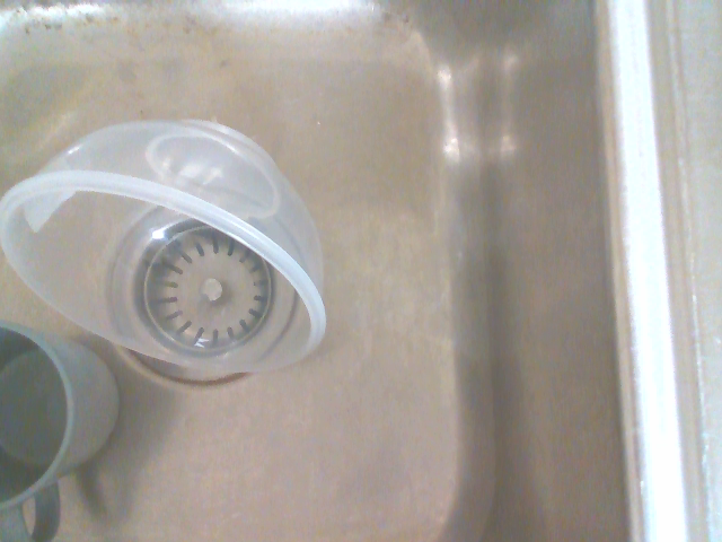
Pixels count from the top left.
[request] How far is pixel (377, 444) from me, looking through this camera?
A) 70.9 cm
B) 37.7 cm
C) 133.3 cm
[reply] B
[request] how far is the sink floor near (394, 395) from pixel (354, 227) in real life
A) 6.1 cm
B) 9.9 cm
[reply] B
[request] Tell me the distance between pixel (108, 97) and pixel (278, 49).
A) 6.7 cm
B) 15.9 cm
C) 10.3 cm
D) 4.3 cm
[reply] C
